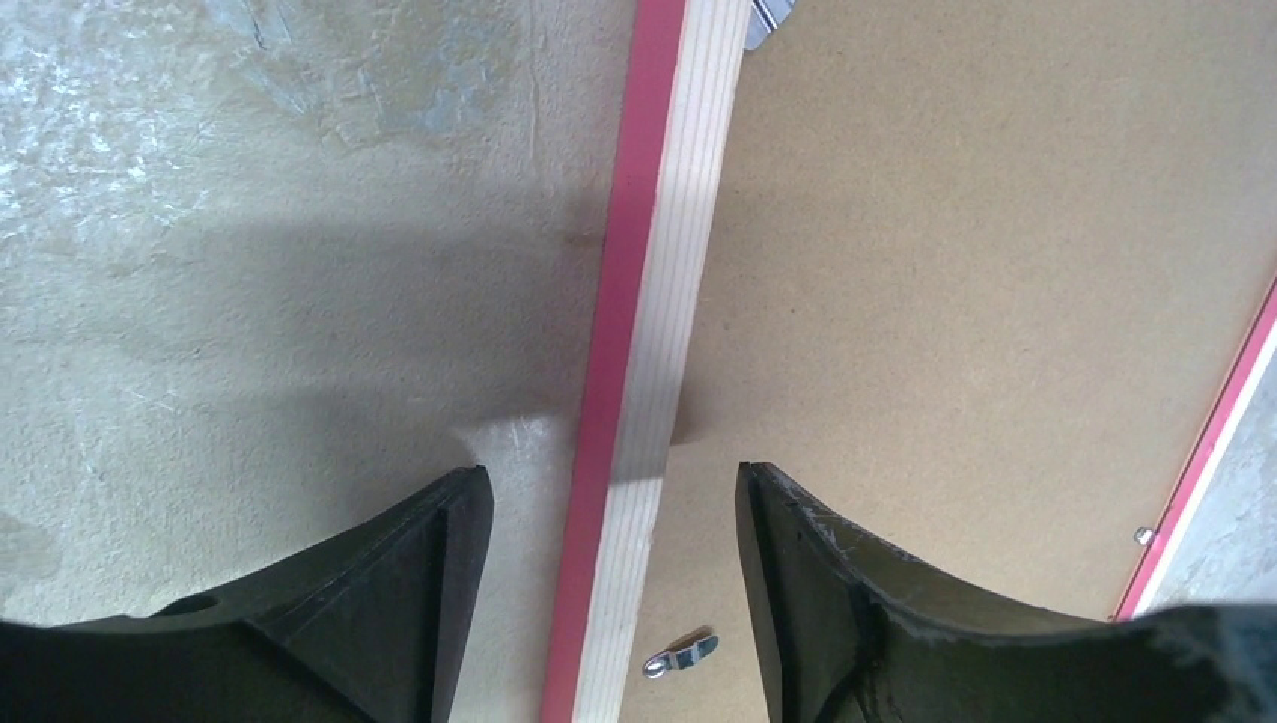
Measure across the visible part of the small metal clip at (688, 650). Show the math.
True size ≈ 2.6 cm
Opposite edges: (646, 676), (716, 634)
Size in pixels = √((716 − 646)² + (676 − 634)²) = 82 px
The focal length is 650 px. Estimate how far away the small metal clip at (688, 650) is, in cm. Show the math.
Depth = focal length × true size ÷ size in pixels = 650 × 2.6 ÷ 82 = 20.6 cm
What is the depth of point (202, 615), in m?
0.06
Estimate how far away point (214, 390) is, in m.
0.12
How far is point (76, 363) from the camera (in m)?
0.11
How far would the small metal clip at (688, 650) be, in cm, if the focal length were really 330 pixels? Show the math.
Depth = focal length × true size ÷ size in pixels = 330 × 2.6 ÷ 82 = 10.5 cm
